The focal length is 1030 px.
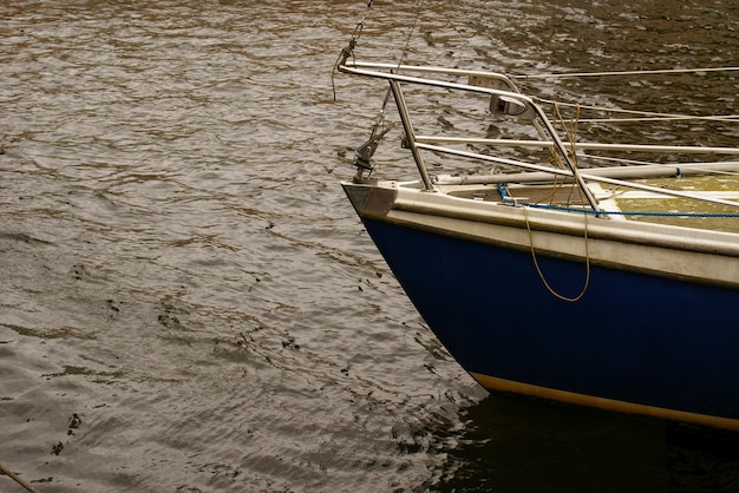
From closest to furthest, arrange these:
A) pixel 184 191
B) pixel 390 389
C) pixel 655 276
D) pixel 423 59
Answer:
1. pixel 655 276
2. pixel 390 389
3. pixel 184 191
4. pixel 423 59

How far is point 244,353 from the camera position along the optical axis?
9.54 metres

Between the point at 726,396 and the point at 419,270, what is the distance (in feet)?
8.11

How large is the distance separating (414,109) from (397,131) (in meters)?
0.85

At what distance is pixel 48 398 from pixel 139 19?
606 inches

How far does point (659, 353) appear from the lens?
7543mm

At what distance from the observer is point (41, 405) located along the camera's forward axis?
28.0ft

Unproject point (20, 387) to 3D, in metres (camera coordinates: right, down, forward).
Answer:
(-2.97, 1.20, 8.77)

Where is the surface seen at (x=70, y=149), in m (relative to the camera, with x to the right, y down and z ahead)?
(-4.35, -1.42, 14.97)

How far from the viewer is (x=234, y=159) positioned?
14.8 metres

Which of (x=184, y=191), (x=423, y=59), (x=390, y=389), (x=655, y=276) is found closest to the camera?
(x=655, y=276)

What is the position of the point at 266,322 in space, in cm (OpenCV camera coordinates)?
(-102, 75, 1015)

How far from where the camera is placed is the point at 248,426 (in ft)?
27.4

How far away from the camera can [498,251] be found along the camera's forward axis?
7.50 metres

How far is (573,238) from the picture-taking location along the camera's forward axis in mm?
7281

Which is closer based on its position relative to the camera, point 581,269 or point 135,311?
point 581,269

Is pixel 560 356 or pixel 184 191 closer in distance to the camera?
pixel 560 356

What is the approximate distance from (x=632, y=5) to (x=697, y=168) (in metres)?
16.3

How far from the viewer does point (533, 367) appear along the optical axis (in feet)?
26.4

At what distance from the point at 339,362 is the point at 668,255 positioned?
11.3ft

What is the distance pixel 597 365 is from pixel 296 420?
249 cm

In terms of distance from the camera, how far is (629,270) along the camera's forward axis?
7223mm
